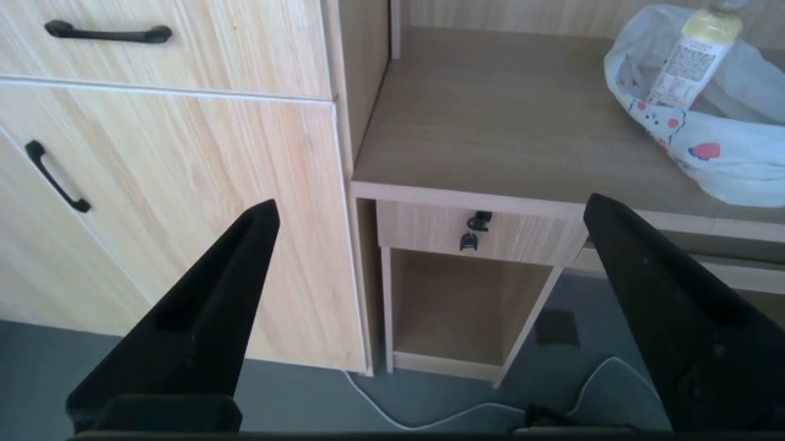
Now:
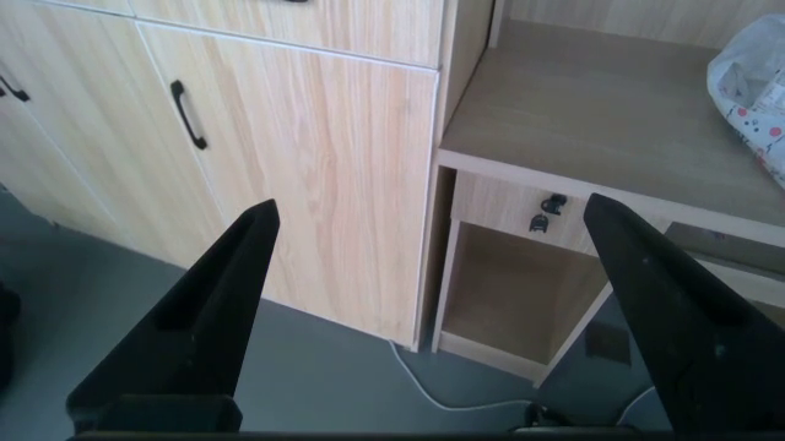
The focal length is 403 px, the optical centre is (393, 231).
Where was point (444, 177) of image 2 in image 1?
[364, 208]
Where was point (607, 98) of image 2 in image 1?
[517, 101]
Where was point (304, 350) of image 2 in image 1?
[253, 399]
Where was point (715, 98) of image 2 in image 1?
[616, 93]
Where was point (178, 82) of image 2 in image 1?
[35, 143]
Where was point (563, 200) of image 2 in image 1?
[488, 216]
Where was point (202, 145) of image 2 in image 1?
[84, 207]
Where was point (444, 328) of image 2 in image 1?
[396, 349]
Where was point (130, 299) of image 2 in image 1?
[38, 382]
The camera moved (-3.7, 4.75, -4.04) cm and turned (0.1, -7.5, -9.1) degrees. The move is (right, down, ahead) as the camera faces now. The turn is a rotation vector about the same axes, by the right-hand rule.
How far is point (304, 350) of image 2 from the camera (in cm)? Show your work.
Same point in image 1: (253, 399)
Lens distortion: small
Without the rotation = (253, 399) rotated by (-0.1, 7.5, 9.1) degrees = (286, 374)
Parallax in y = 374 - 350 = 24 px
Pixels from centre = 374 - 231 = 143 px
Depth = (focal length * move down - pixels from centre * move ahead) / parallax = (403 * 4.75 - 143 * (-4.04)) / 24 = (1914.25 - (-577.72)) / 24 = 2491.97 / 24 = 103.8 cm
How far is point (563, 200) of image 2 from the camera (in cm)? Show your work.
Same point in image 1: (488, 216)
Lens distortion: small
Without the rotation = (488, 216) rotated by (-0.1, 7.5, 9.1) degrees = (547, 236)
Parallax in y = 236 - 200 = 36 px
Pixels from centre = 236 - 231 = 5 px
Depth = (focal length * move down - pixels from centre * move ahead) / parallax = (403 * 4.75 - 5 * (-4.04)) / 36 = (1914.25 - (-20.2)) / 36 = 1934.45 / 36 = 53.7 cm
